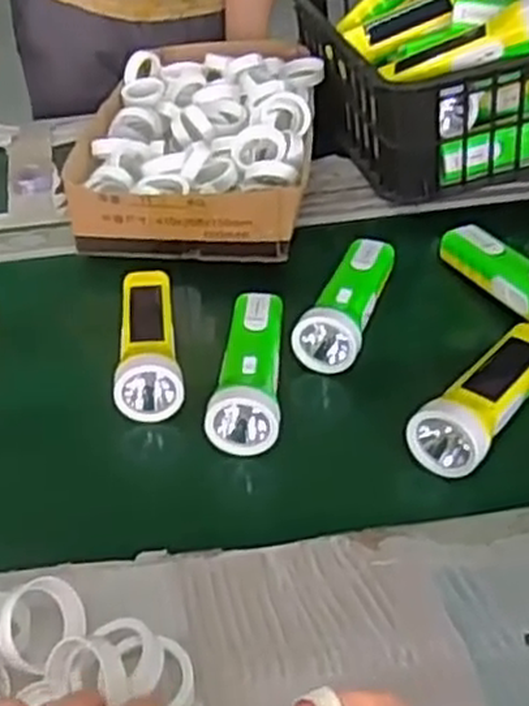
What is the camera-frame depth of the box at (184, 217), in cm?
88.3
